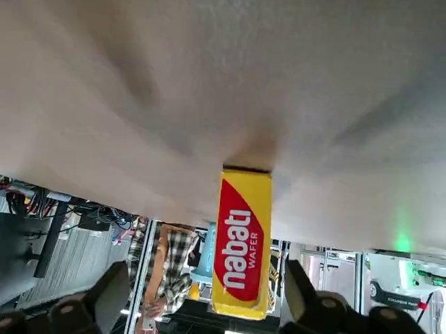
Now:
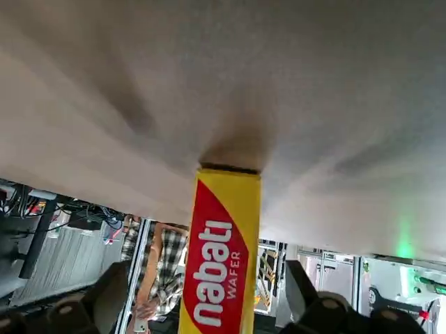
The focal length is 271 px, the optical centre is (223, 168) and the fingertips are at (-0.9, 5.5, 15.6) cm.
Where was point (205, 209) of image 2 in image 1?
[229, 201]
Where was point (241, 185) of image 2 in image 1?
[256, 182]
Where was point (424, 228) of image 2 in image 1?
[421, 219]
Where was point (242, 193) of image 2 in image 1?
[257, 188]
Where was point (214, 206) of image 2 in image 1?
[236, 198]
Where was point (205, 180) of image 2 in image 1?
[228, 178]
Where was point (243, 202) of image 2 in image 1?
[259, 194]
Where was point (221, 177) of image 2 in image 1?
[240, 176]
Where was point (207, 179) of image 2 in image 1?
[229, 177]
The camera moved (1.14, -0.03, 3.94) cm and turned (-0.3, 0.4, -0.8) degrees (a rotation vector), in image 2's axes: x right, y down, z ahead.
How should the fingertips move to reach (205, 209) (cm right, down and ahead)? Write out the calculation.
In image 1: (229, 201)
Lens distortion: small
Corrected for the turn = (229, 201) rotated by (0.3, -0.4, 0.8) degrees = (227, 200)
Parallax in x = 227 - 205 = 22 px
Pixels from centre = 227 - 223 = 4 px
Depth = (focal length * move right - pixels from centre * move ahead) / parallax = (271 * 1.14 - 4 * 3.94) / 22 = (308.94 - 15.76) / 22 = 293.18 / 22 = 13.3 cm
Right of the camera = (x - centre x) * depth / focal length = (205 - 223) * 13.3 / 271 = -0.9 cm
Down from the camera = (y - centre y) * depth / focal length = (209 - 168) * 13.3 / 271 = 2.0 cm
From the fingertips = (right, down, depth) - fingertips = (-0.9, 2.0, 13.3) - (-0.9, 5.5, 15.6) = (0.0, -3.5, -2.3) cm
If I closed now, would that point be between the fingertips? no
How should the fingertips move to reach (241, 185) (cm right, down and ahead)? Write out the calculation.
In image 1: (256, 182)
Lens distortion: small
Corrected for the turn = (256, 182) rotated by (0.3, -0.4, 0.8) degrees = (254, 181)
Parallax in x = 254 - 241 = 13 px
Pixels from centre = 254 - 223 = 31 px
Depth = (focal length * move right - pixels from centre * move ahead) / parallax = (271 * 1.14 - 31 * 3.94) / 13 = (308.94 - 122.14) / 13 = 186.8 / 13 = 14.4 cm
Right of the camera = (x - centre x) * depth / focal length = (241 - 223) * 14.4 / 271 = 1.0 cm
Down from the camera = (y - centre y) * depth / focal length = (185 - 168) * 14.4 / 271 = 0.9 cm
From the fingertips = (right, down, depth) - fingertips = (1.0, 0.9, 14.4) - (-0.9, 5.5, 15.6) = (1.9, -4.6, -1.2) cm
If I closed now, would that point be between the fingertips? no
